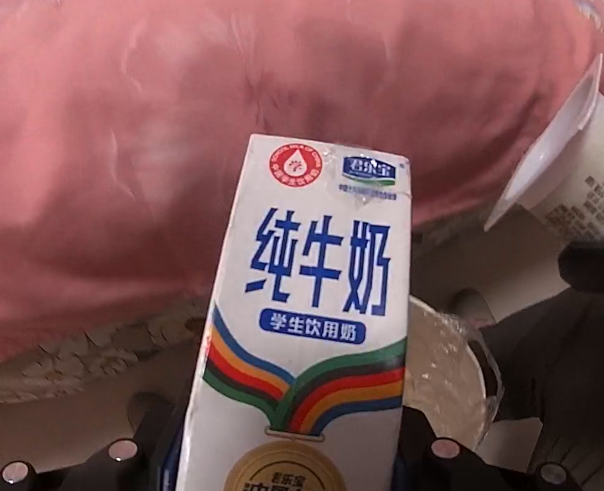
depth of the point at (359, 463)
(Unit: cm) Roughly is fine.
7 cm.

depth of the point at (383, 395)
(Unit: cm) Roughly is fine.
8 cm.

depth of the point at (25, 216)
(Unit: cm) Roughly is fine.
15 cm.

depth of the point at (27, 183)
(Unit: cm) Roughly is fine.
15 cm.

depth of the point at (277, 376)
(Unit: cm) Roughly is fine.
8 cm.

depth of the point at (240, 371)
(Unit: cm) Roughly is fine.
8 cm.

